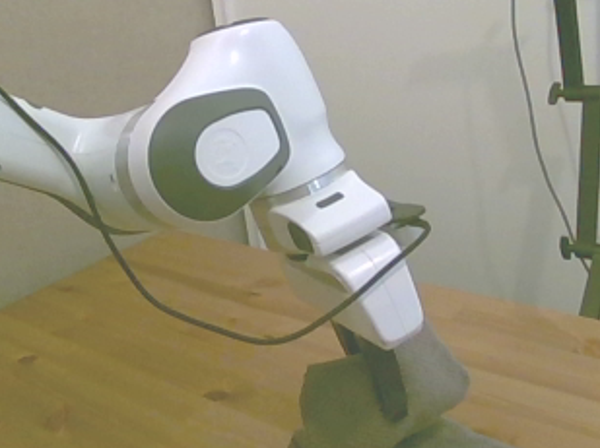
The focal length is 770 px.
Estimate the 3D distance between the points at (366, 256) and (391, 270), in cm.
2.0
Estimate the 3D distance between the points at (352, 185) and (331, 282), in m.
0.079
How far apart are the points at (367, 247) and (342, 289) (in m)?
0.051
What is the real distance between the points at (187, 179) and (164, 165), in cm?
1.8
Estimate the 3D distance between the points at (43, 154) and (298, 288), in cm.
25.9
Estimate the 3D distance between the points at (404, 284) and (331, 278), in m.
0.075
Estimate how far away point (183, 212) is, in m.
0.510
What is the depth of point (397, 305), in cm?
53.4
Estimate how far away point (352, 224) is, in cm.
53.6
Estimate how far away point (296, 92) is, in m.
0.570
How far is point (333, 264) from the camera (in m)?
0.539
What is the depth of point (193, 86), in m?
0.533
